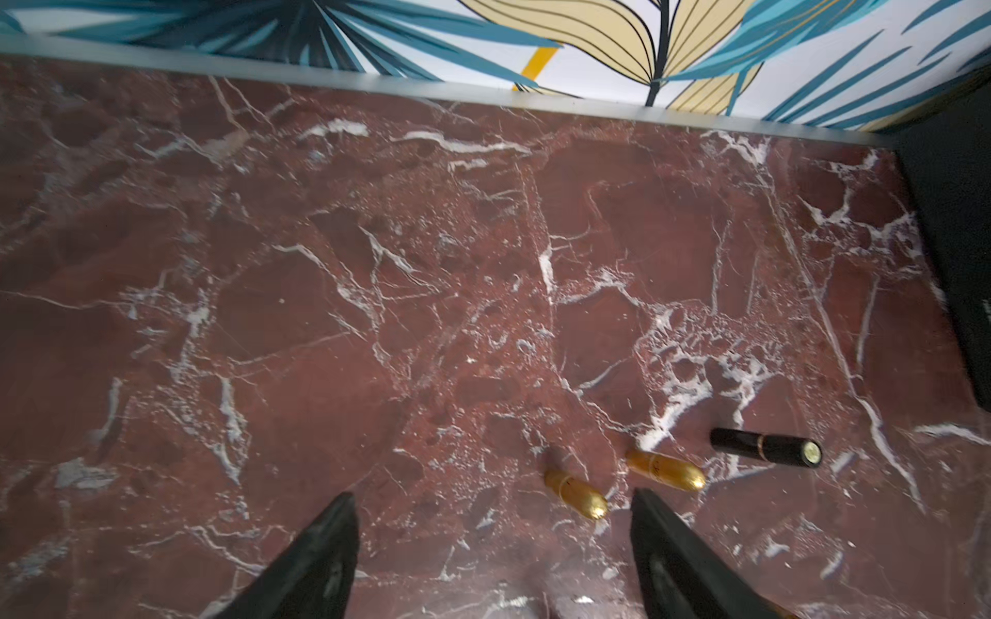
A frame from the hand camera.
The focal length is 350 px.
How far must I push the gripper forward so the fingertips line up with the rounded gold lipstick cap at (679, 473)?
A) 6.8 in B) 2.2 in C) 1.3 in D) 3.9 in
D
What lateral offset do the fingertips have to make up to be aligned with the rounded gold lipstick cap at (679, 473)?
A) 4.9 in to the right B) 4.9 in to the left
A
